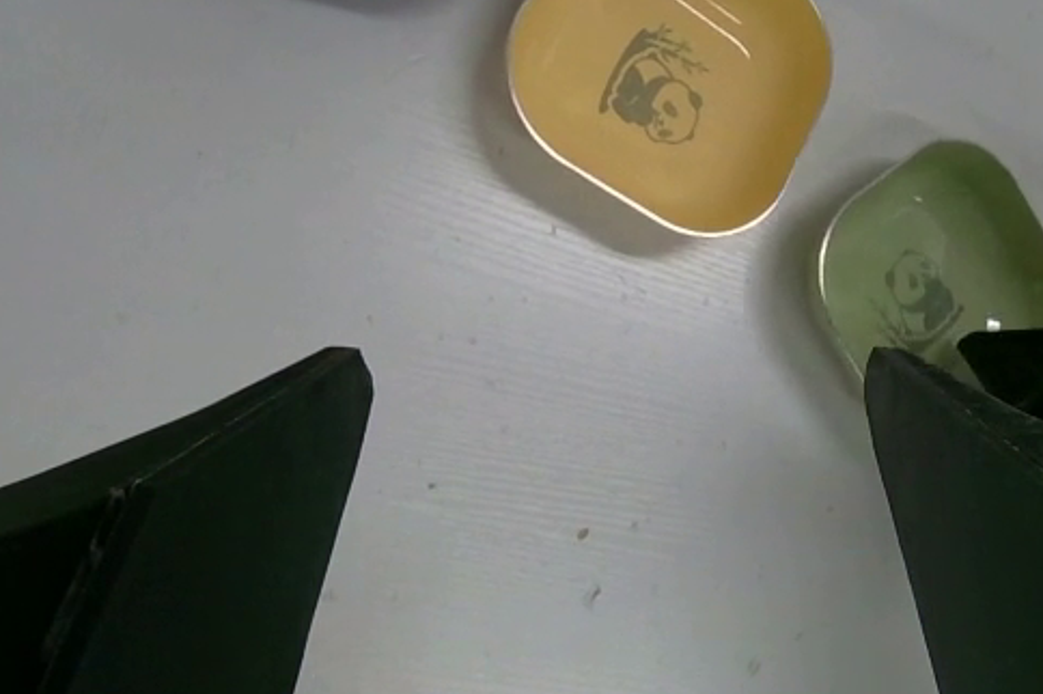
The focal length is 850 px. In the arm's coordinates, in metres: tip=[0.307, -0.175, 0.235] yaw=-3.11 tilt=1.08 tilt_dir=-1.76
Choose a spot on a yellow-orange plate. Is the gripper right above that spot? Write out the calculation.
Yellow-orange plate: pixel (671, 54)
Where the gripper would land: (432, 386)
Offset right in the image ≈ 0.106 m
Offset up in the image ≈ 0.159 m
Image right, in the arm's axes = (cos(yaw), sin(yaw)) = (cos(-3.11), sin(-3.11)) = (-1.000, -0.032)
Image up, in the arm's axes = (-sin(yaw), cos(yaw)) = (0.032, -1.000)
Move = offset right × image right + offset up × image up = 0.106 × (-1.000, -0.032) + 0.159 × (0.032, -1.000) = (-0.101, -0.162) m
New position = tip + move = (0.307, -0.175) + (-0.101, -0.162) = (0.206, -0.337) m
Length of the move = √((-0.101)² + (-0.162)²) = 0.191 m
Lined up (within 0.02 m)? 0.191 ≥ 0.02, so no
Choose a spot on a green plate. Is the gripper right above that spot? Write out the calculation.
Green plate: pixel (938, 255)
Where the gripper would land: (432, 386)
Offset right in the image ≈ 0.264 m
Offset up in the image ≈ 0.072 m
Image right, in the arm's axes = (cos(yaw), sin(yaw)) = (cos(-3.11), sin(-3.11)) = (-1.000, -0.032)
Image up, in the arm's axes = (-sin(yaw), cos(yaw)) = (0.032, -1.000)
Move = offset right × image right + offset up × image up = 0.264 × (-1.000, -0.032) + 0.072 × (0.032, -1.000) = (-0.262, -0.080) m
New position = tip + move = (0.307, -0.175) + (-0.262, -0.080) = (0.045, -0.255) m
Length of the move = √((-0.262)² + (-0.080)²) = 0.274 m
Lined up (within 0.02 m)? 0.274 ≥ 0.02, so no
